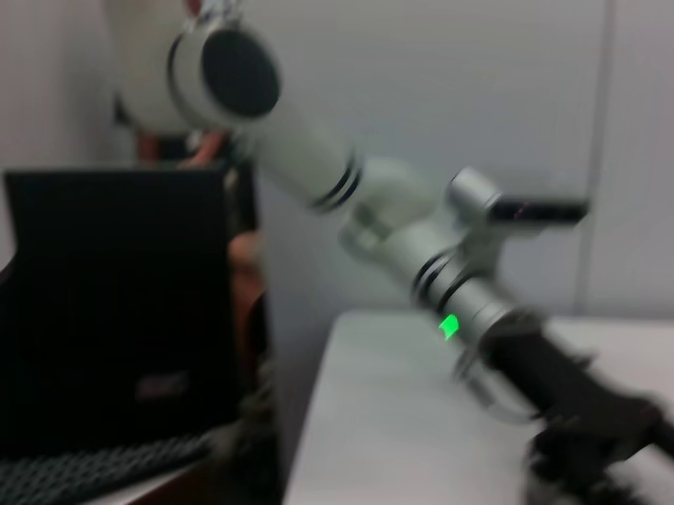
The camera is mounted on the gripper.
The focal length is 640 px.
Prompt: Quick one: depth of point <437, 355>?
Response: 712 millimetres

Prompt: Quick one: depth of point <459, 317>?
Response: 497 millimetres

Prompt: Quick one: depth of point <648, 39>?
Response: 667 millimetres

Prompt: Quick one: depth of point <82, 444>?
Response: 703 millimetres

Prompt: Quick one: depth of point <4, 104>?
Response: 1187 millimetres

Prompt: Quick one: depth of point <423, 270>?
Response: 522 millimetres

